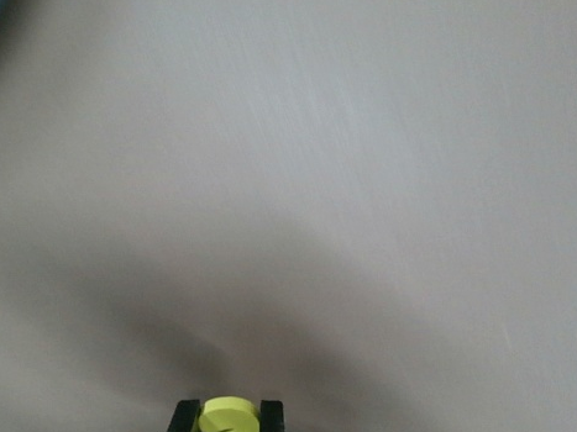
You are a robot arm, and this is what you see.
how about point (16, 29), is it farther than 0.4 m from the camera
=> no
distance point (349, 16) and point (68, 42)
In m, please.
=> 0.100 m
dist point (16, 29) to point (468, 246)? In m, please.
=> 0.180 m
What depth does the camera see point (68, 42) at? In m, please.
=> 0.170 m
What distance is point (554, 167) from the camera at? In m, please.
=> 0.175 m
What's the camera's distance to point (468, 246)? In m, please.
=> 0.175 m
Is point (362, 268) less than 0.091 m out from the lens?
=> no
